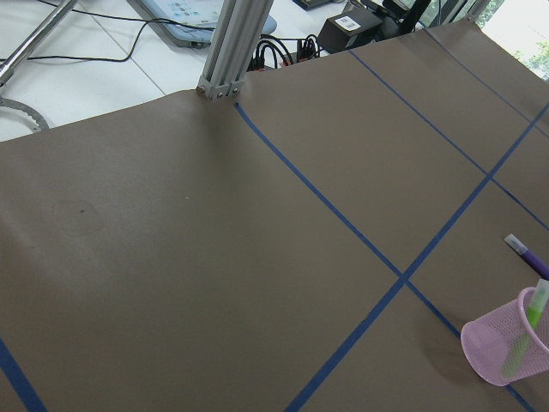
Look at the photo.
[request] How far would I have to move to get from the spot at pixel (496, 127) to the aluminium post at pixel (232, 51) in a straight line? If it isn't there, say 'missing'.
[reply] 0.703m.
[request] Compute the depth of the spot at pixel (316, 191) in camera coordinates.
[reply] 0.569m.
